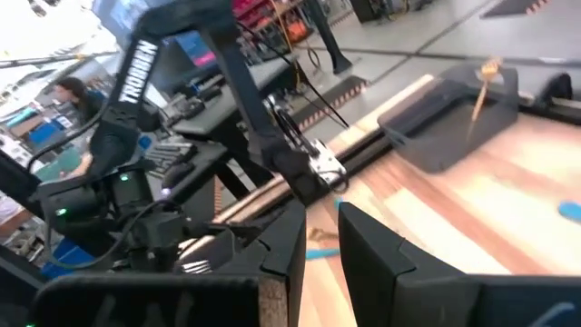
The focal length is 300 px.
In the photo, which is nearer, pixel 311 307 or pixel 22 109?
pixel 311 307

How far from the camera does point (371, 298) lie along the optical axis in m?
0.07

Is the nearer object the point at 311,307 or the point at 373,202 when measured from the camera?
the point at 311,307

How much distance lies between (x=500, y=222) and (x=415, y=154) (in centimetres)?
16.2

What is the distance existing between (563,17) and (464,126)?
2571 millimetres

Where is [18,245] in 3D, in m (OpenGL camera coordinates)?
(-3.062, -0.889, -3.232)

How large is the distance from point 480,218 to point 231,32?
439 millimetres

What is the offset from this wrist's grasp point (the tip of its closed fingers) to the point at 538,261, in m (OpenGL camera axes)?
(0.249, -0.084, -0.204)

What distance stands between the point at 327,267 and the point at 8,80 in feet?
17.74

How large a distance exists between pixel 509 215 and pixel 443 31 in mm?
3362

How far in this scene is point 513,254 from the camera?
33.1 centimetres

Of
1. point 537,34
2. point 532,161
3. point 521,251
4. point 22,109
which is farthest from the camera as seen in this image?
point 22,109

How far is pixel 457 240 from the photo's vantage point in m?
0.38

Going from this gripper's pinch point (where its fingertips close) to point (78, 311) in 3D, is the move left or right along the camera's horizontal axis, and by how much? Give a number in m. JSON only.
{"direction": "left", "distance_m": 0.037}

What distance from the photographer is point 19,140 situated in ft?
12.25

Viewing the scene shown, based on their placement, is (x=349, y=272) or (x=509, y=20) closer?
(x=349, y=272)

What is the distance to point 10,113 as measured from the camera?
3958mm

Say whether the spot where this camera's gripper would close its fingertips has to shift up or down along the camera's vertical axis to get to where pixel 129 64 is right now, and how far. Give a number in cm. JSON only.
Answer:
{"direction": "up", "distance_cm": 15.7}

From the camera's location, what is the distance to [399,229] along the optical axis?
0.44m

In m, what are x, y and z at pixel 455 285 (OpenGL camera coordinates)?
(0.021, -0.016, -0.039)

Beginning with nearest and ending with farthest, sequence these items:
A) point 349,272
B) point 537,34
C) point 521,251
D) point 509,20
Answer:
point 349,272 < point 521,251 < point 537,34 < point 509,20

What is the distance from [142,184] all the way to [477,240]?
0.47 metres

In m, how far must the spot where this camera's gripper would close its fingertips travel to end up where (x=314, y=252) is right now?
0.41

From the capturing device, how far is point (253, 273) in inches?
2.33

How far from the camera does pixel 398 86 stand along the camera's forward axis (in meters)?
2.67

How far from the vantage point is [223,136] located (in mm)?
993

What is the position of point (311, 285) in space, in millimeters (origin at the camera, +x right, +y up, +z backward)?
(24, -182, -445)
